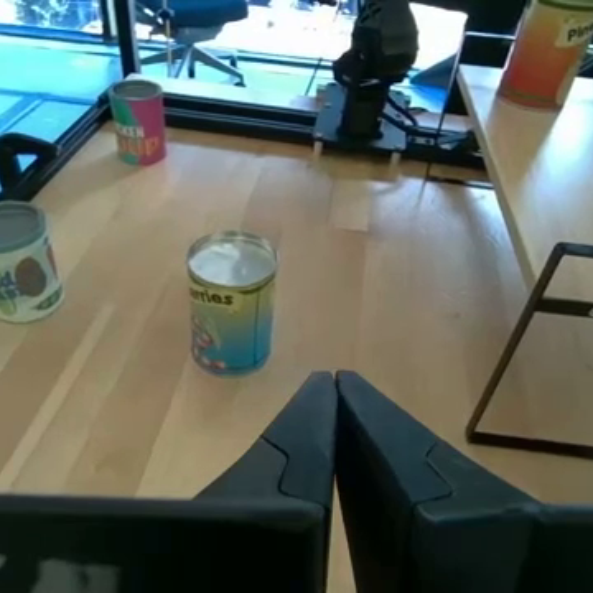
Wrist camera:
If something moved straight from the lens to each object at the same pace, which trip, to the blue cherry can at (231, 261) or the red-labelled can at (135, 96), would be slower?
1) the blue cherry can
2) the red-labelled can
Answer: 2
Would it be wrong to deny that the blue cherry can at (231, 261) is to the right of the orange can at (557, 65), from the camera's perspective?
1) yes
2) no
Answer: 2
Which side should I shove the red-labelled can at (135, 96) from, right or left, so it slides out of the frame across the closer side edge?
1) left
2) right
Answer: 2
Does nudging the blue cherry can at (231, 261) on its right side, as the camera sees it, move it closer or farther, relative to the orange can at (557, 65)?
1) farther
2) closer
Answer: 1
In a NumPy image array indexed as img[row, col] with row 0 at the top, is the row index of the orange can at (557, 65) larger than that of the blue cherry can at (231, 261)?
1) yes
2) no
Answer: 2
A laser rangefinder at the camera fires one pulse that strikes both the blue cherry can at (231, 261) and the red-labelled can at (135, 96). Does the reflection off the blue cherry can at (231, 261) come back later?
1) yes
2) no
Answer: 2
